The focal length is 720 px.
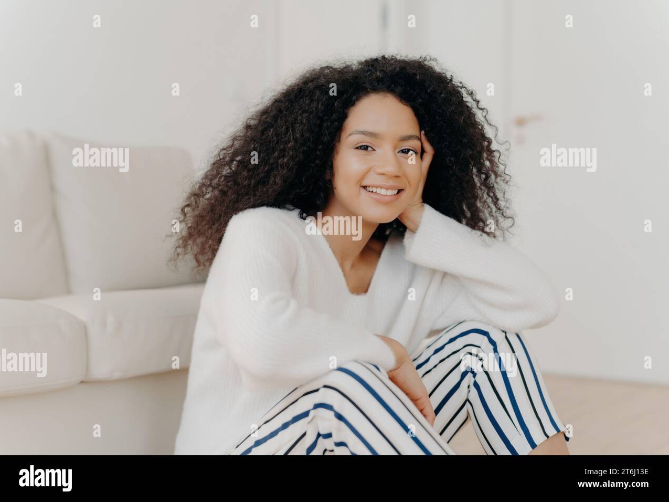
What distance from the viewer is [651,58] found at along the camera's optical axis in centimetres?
285

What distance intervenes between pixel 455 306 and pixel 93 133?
161 centimetres

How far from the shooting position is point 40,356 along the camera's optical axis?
1.31 m

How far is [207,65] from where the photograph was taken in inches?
123

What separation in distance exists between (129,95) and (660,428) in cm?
219

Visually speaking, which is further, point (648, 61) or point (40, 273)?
point (648, 61)

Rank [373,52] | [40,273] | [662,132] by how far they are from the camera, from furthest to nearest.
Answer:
[373,52], [662,132], [40,273]

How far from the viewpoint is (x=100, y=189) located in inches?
73.7

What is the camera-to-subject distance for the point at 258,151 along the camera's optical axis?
148cm

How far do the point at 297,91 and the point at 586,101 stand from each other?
1.90 meters

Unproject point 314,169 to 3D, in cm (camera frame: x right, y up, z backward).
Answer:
(-4, 16, -143)

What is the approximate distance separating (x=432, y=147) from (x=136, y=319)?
0.73 meters

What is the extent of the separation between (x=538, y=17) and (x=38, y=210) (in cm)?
227

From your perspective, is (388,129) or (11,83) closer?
(388,129)

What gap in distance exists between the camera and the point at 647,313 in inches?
114

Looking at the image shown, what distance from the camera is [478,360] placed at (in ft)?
4.44

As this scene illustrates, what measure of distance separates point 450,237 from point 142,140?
1.69 m

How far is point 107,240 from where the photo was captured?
185cm

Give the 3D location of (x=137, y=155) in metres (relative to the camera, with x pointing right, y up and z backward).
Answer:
(-0.56, 0.27, -2.02)

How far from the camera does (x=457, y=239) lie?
1457mm

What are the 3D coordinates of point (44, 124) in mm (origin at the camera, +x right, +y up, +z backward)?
(-969, 421, -2393)

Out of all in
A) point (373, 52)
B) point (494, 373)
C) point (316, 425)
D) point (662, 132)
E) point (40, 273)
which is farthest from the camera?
point (373, 52)

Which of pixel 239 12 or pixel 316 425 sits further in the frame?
pixel 239 12
